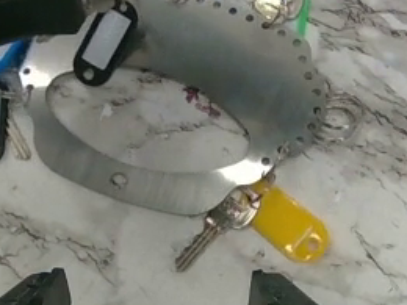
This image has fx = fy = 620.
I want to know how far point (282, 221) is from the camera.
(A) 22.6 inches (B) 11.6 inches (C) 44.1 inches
B

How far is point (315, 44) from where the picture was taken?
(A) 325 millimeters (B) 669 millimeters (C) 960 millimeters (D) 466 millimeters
A

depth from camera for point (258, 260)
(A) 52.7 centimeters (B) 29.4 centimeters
B

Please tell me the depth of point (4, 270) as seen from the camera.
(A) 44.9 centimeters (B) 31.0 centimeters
B

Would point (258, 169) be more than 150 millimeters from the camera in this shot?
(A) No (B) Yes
B

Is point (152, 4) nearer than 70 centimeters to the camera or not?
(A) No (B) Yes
B

